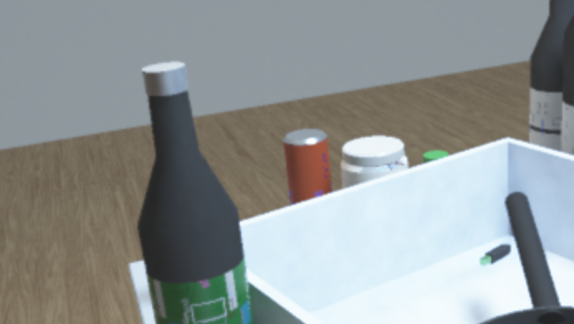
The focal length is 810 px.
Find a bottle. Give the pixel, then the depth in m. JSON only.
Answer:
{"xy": [197, 280], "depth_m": 0.587}

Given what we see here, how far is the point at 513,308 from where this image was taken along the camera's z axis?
30.95 inches

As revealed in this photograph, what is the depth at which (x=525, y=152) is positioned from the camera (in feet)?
2.926

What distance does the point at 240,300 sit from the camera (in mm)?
612

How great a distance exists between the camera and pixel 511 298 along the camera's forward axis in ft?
2.642

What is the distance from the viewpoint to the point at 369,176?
91.0cm

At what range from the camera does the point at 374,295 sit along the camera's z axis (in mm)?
844
